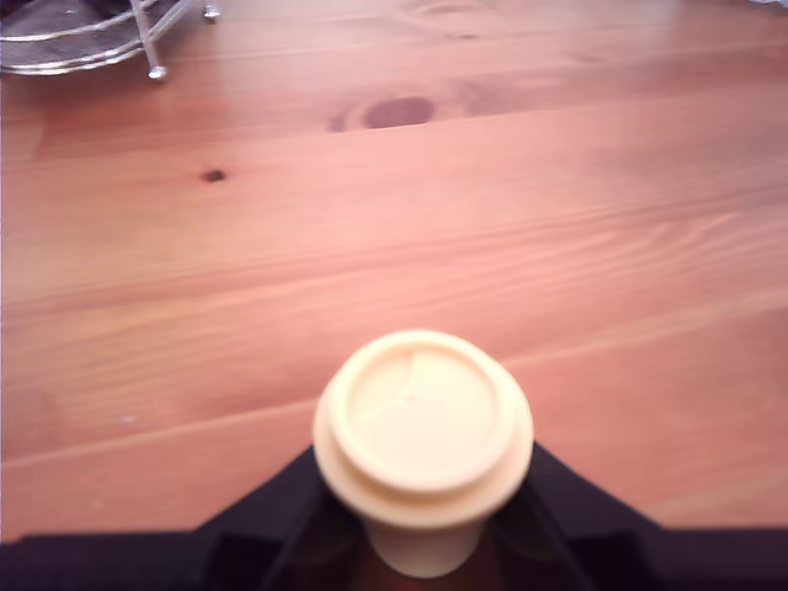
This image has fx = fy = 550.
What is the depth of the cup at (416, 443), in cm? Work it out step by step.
Actual size ≈ 3.2 cm
Edges: (362, 521), (482, 352)
Apparent size = √((482 − 362)² + (521 − 352)²) = 207 px
Distance = focal length × actual size / apparent size = 550 × 3.2 / 207 = 8.5 cm
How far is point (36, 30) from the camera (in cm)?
25.9
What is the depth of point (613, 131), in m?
0.25
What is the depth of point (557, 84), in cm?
28.6
